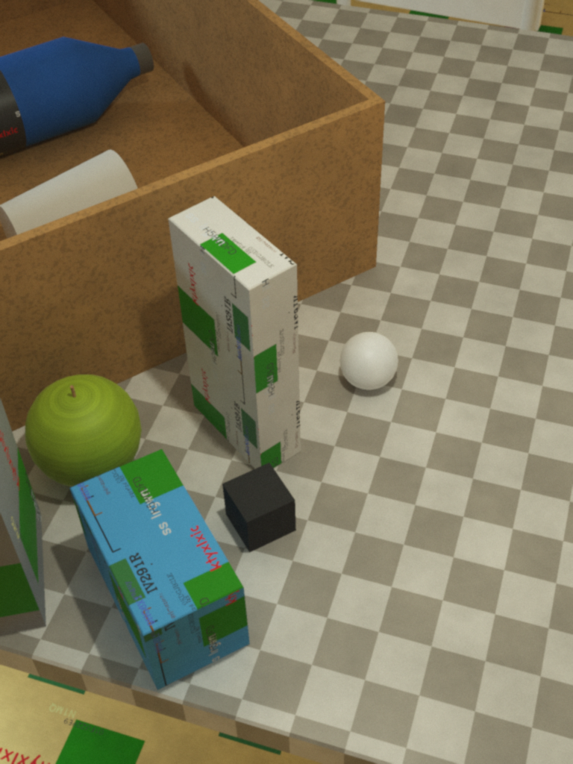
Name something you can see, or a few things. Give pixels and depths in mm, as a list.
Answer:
- bottle (62, 87): 999 mm
- box (162, 568): 631 mm

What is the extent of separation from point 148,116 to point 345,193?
1.098 feet

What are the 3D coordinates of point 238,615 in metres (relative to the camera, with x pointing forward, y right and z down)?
(0.641, -0.030, 0.145)

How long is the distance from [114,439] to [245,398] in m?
0.096

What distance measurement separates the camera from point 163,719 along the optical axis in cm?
162.3

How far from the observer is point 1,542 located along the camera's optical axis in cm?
60.9

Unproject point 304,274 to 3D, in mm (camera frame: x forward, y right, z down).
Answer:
(872, 15, -91)

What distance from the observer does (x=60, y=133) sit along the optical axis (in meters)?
1.037

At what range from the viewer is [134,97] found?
110.4 cm

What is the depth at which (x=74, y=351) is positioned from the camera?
782 mm

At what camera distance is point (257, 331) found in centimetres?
65.6

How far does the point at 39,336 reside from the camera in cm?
75.4

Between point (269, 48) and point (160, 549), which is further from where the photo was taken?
point (269, 48)

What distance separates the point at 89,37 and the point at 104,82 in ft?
0.647

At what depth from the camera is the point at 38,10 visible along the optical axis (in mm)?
1230

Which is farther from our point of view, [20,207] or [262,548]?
[20,207]

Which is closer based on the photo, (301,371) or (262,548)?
(262,548)

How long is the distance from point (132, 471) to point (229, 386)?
0.319 ft
